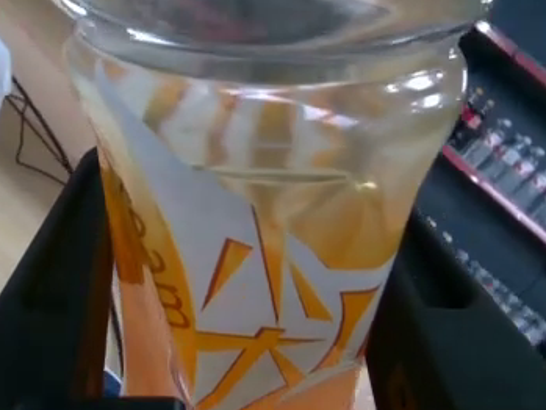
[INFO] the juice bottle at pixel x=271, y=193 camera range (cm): 8
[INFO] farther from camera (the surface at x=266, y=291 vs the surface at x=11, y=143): surface at x=11, y=143
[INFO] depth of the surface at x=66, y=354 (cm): 7
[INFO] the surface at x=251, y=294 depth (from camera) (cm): 8
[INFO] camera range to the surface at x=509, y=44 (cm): 203
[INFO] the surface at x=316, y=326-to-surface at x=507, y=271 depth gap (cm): 195
